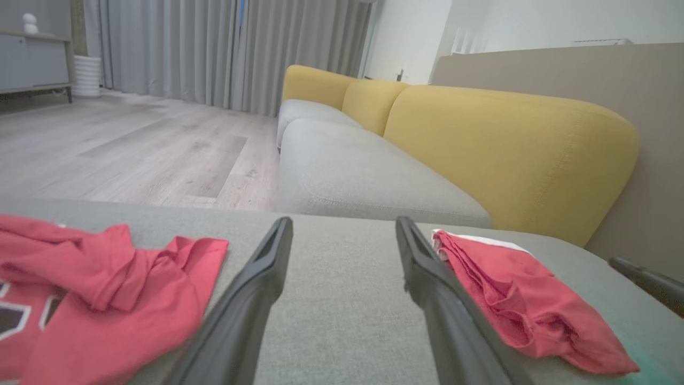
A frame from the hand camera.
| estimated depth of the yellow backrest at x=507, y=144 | 77 cm |
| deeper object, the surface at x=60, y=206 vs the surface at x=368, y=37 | the surface at x=368, y=37 |
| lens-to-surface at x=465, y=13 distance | 164 cm |
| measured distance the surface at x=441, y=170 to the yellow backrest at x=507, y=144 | 29 cm |
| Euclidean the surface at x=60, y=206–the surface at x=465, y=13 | 214 cm |
